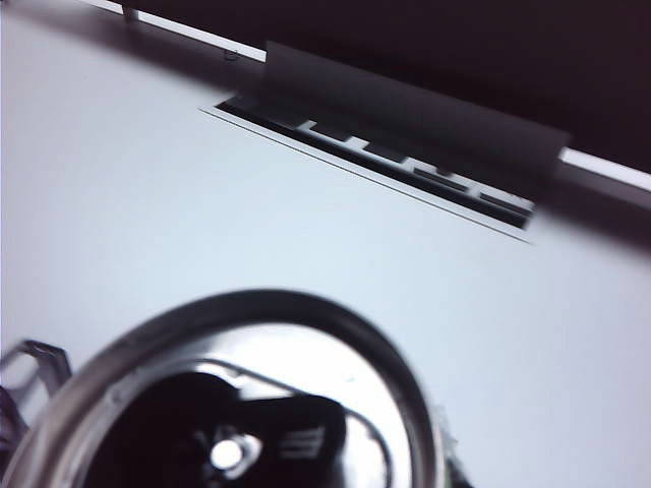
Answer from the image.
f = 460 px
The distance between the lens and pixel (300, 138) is 50.2 centimetres.
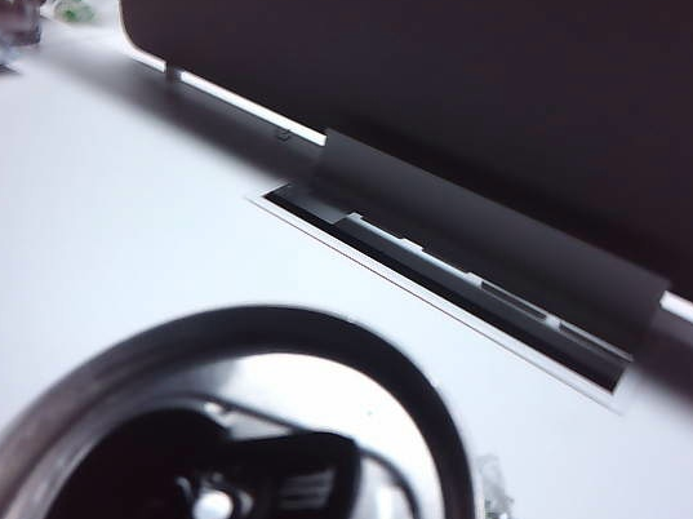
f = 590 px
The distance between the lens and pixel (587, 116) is 47.5 centimetres.
